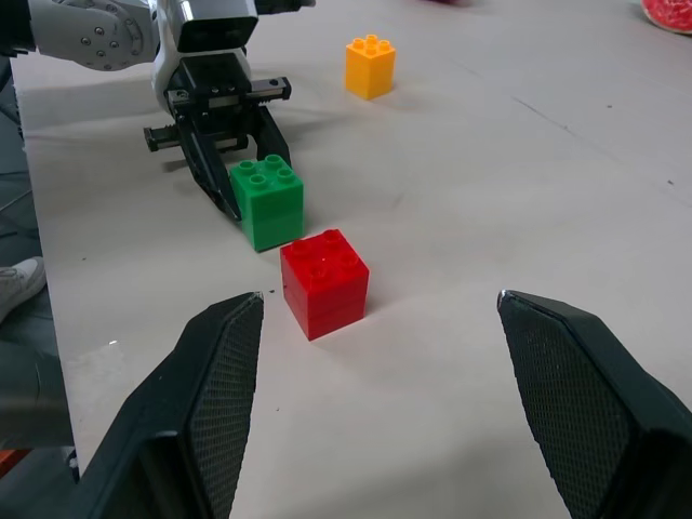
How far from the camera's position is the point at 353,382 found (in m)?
0.197

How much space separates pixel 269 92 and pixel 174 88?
5.8 cm

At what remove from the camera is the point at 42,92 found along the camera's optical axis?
0.355 m

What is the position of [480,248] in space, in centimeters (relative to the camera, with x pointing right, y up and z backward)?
(8.4, 0.7, -25.9)

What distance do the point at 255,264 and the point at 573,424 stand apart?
193mm

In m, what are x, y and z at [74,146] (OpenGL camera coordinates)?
(-0.192, 0.081, -0.308)

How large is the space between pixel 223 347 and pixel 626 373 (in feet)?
0.210

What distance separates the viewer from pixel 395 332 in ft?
0.711

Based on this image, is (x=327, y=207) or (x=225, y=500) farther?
(x=327, y=207)

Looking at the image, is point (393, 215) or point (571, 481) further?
point (393, 215)

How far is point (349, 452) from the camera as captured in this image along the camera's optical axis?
0.172 m

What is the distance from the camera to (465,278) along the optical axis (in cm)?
24.3

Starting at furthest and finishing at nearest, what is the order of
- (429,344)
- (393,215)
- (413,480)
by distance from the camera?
(393,215), (429,344), (413,480)

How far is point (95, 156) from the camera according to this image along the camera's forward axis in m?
0.303

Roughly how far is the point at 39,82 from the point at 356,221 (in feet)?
1.022

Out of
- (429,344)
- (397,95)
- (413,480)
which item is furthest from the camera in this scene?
(397,95)

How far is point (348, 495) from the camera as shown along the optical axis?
16.0 centimetres

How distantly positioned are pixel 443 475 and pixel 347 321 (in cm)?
8.0

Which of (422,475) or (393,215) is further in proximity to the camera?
(393,215)

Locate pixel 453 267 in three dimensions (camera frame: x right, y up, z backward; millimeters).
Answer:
(64, -5, -247)

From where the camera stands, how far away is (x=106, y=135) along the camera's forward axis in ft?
1.051

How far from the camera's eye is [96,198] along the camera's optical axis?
27.3 centimetres

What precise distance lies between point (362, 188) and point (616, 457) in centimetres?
24.5
